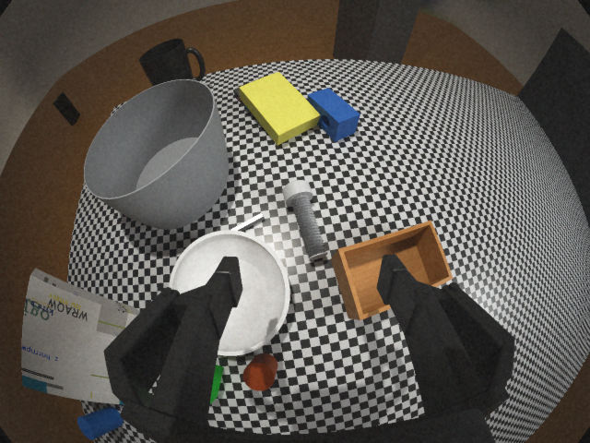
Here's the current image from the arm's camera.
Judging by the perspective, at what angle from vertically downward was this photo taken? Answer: 22 degrees.
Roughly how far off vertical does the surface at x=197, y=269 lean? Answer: 48 degrees.
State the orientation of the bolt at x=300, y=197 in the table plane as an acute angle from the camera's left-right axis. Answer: 74 degrees.
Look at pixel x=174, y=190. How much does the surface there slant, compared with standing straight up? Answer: 2 degrees.
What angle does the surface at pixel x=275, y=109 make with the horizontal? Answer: 13 degrees.
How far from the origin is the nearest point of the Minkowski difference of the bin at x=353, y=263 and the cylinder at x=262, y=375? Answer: 3.3 inches.
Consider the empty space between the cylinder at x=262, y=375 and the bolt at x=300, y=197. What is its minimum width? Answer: 4.1 inches.
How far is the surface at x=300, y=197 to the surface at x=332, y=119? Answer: 4.7 inches.
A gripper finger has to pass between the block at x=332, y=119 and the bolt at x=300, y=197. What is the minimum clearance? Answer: 3.5 inches.
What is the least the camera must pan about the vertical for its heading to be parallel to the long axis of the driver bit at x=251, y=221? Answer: 59 degrees.
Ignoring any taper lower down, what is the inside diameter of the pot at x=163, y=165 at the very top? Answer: 6.4 inches.
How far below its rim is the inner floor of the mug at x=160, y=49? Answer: 4.2 inches.
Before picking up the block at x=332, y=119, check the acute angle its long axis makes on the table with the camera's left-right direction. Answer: 58 degrees.
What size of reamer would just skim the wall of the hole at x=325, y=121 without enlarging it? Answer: 0.7 inches.
